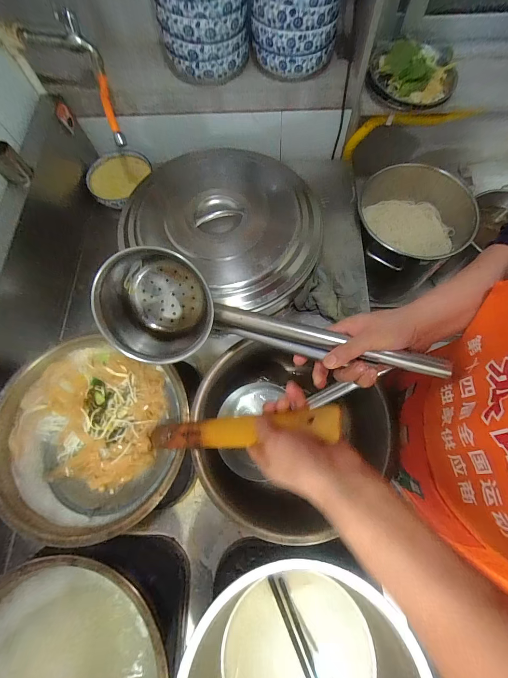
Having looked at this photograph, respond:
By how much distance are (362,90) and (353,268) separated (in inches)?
18.25

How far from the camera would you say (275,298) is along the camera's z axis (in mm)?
659

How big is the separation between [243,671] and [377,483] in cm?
45.4

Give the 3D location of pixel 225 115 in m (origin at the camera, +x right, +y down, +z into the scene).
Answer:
(-0.074, -0.587, 0.780)

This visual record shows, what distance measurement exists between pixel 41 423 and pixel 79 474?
4.55 inches

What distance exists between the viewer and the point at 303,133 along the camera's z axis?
2.843 feet

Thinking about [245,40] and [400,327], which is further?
[245,40]

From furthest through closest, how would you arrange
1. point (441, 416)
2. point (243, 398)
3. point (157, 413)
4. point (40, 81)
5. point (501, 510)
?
point (40, 81) → point (243, 398) → point (157, 413) → point (441, 416) → point (501, 510)

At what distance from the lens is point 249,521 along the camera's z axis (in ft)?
1.55

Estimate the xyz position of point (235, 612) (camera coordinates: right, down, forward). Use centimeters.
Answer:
(-3.0, 44.6, 52.7)

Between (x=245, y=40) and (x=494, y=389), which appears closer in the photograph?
(x=494, y=389)

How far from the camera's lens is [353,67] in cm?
72.0

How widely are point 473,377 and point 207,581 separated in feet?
1.93

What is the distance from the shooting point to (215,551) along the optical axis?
61.8 cm

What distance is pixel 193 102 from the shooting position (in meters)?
0.74

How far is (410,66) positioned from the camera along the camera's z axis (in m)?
0.72

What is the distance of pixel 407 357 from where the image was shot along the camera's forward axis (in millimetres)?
360

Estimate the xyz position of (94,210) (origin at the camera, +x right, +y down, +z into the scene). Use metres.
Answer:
(-0.417, -0.343, 0.808)

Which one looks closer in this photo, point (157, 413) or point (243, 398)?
point (157, 413)

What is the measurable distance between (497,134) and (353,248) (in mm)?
790

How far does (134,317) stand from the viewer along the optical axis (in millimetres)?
474

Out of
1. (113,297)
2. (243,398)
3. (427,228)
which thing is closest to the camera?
(113,297)

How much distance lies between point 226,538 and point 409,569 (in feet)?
1.53
